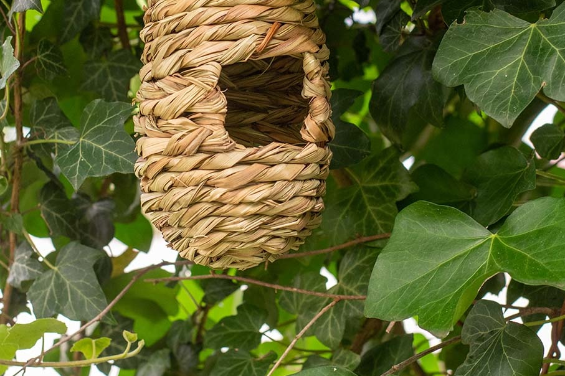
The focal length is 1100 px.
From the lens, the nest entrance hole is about 66.0 cm away.
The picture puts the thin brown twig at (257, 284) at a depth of 67.4 cm.
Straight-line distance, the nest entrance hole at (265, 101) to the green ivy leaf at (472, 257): 18.0 cm.
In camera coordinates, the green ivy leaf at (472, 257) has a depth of 53.7 cm.
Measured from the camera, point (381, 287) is 54.2 cm away.
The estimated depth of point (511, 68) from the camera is 54.9 cm.
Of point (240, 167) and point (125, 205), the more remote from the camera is point (125, 205).
